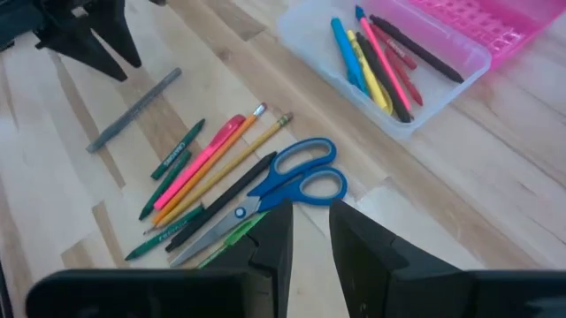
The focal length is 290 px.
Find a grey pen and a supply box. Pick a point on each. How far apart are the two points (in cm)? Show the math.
Grey pen: at (135, 109), depth ~ 36.2 cm
Supply box: at (389, 53), depth ~ 34.3 cm
Gap in the image plane ~ 32.2 cm
Depth gap = 36.2 - 34.3 = 1.9 cm
Straight-line distance = sqrt(gap in the image plane**2 + depth gap**2) = sqrt(32.2**2 + 1.9**2) = 32.3 cm
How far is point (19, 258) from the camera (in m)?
0.29
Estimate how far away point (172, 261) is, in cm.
27.3
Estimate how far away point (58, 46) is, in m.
0.29
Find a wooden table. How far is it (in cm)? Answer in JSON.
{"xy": [460, 177], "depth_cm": 27.8}
